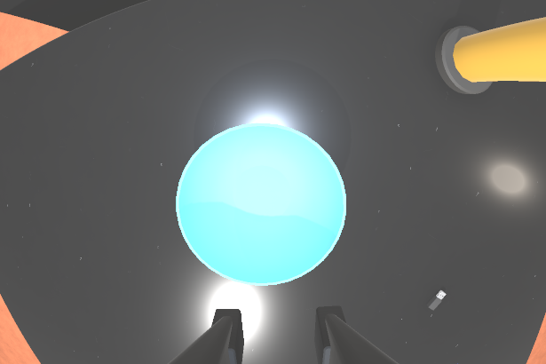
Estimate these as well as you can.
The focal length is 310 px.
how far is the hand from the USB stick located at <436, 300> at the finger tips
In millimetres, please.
Around 411mm
